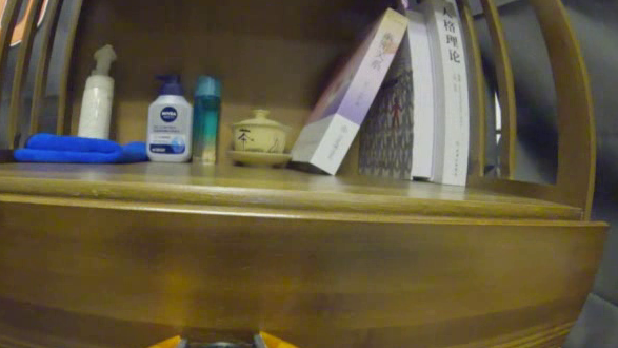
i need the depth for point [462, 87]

366 mm

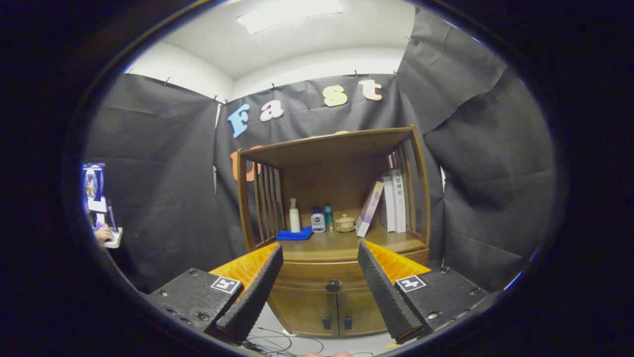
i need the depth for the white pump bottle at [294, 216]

720 mm

